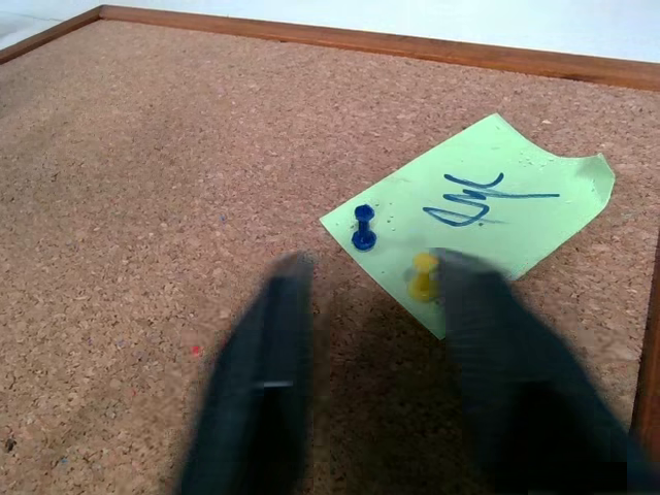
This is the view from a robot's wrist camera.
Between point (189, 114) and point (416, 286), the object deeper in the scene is point (189, 114).
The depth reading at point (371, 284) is 11.0 centimeters.
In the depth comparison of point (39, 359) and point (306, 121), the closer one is point (39, 359).
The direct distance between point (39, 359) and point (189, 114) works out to 11.8 centimeters.
